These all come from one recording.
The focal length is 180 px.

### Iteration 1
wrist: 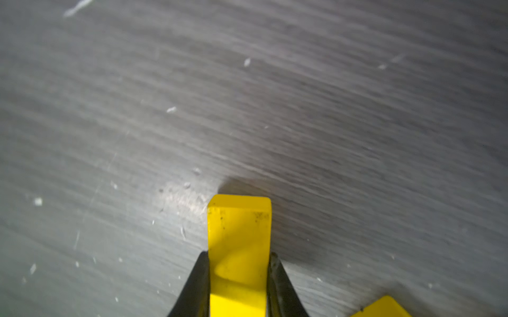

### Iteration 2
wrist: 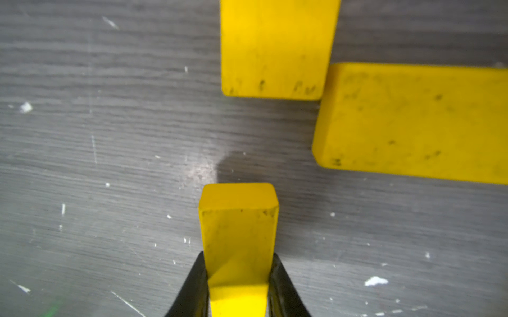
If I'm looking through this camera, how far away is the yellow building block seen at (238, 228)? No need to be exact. 3in.
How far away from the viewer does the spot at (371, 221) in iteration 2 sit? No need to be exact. 3in.
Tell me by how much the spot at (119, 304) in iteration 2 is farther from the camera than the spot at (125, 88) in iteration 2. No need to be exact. 3in.
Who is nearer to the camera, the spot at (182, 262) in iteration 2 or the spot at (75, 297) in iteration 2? The spot at (182, 262) in iteration 2.
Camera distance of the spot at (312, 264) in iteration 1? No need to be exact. 4in.
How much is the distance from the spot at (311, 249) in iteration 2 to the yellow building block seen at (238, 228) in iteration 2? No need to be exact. 2in.
